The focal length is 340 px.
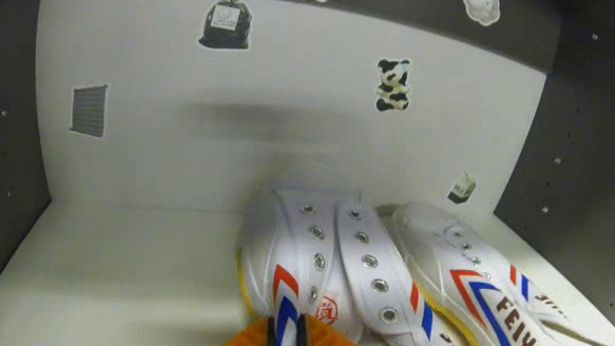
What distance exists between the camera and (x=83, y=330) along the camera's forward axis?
0.14m

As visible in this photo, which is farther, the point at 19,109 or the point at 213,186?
the point at 213,186

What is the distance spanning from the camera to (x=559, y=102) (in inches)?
11.53

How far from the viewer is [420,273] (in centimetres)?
21.2

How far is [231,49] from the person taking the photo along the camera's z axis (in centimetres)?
22.5

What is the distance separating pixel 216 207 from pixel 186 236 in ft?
0.15

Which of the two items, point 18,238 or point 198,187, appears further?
point 198,187

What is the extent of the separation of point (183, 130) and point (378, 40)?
174 mm

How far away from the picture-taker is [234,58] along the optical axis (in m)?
0.23

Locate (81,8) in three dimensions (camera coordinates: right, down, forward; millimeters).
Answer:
(-163, -137, 178)

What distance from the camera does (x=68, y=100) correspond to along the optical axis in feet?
0.69

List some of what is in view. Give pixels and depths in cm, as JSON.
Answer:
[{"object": "bottom shelf", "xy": [88, 307], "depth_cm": 16.1}]

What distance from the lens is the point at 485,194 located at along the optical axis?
1.197 ft

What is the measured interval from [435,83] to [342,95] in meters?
0.09

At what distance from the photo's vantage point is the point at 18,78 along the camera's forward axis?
153 millimetres

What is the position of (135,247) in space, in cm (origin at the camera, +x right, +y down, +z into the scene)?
(-12.9, 6.4, 22.6)

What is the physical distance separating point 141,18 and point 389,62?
196 mm
